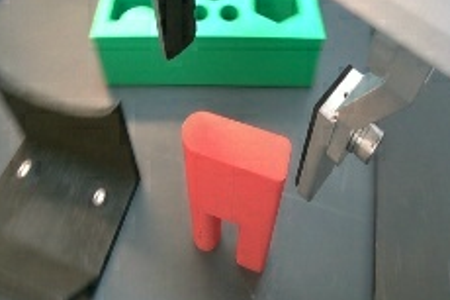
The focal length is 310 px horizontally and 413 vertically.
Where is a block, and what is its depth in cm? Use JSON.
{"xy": [237, 171], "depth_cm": 16.9}
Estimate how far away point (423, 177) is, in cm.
24.1
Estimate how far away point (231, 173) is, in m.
0.172
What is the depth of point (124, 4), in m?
0.337
